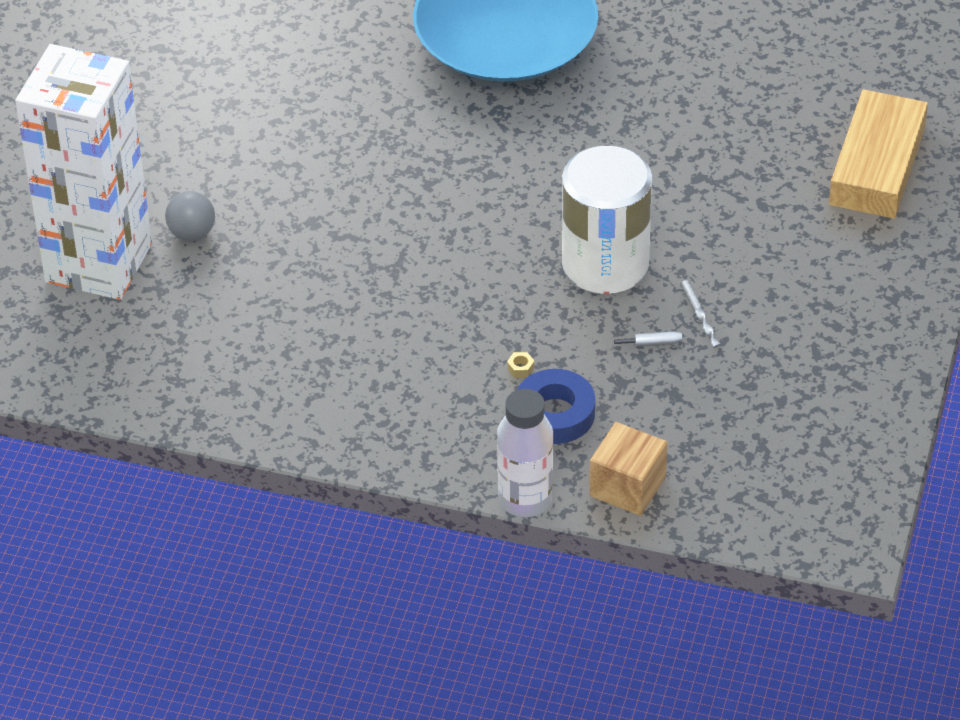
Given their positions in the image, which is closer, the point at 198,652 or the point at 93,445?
the point at 93,445

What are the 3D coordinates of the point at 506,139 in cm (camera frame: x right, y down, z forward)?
(2.3, -19.5, 286.1)

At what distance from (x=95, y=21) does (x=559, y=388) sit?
629 millimetres

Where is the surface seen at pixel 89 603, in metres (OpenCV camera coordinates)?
(-0.422, 0.263, 3.495)

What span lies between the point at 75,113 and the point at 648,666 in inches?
43.78

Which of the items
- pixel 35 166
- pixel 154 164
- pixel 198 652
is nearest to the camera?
pixel 35 166

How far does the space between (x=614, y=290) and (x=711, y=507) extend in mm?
242

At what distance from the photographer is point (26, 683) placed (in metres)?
3.424

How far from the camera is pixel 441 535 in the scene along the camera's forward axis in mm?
3551

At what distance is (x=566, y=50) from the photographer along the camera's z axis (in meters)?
2.921

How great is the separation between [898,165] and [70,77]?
716mm

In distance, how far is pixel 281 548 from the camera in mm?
3542

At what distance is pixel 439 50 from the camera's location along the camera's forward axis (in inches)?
114.81

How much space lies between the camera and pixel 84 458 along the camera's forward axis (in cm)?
363.3

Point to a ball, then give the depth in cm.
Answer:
(190, 216), 275.1 cm

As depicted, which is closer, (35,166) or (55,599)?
(35,166)

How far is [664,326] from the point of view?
2708mm

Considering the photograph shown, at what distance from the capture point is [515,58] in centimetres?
292.6
